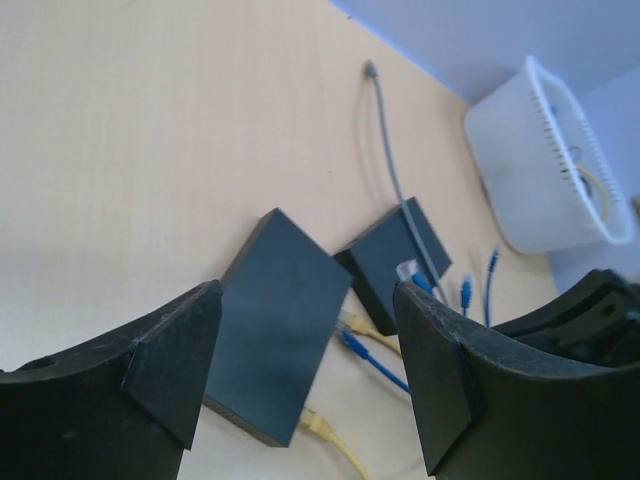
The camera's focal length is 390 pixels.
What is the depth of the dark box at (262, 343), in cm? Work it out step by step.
Real size ~ 15.9 cm
Endpoints: (232, 421), (305, 234)
Apparent size = sqrt((305 - 232)**2 + (421 - 234)**2) = 201 px
Depth = focal length * real size / apparent size = 390 * 15.9 / 201 = 30.9 cm
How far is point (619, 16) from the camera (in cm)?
63.8
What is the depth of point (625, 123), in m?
0.754
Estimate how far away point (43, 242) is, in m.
0.233
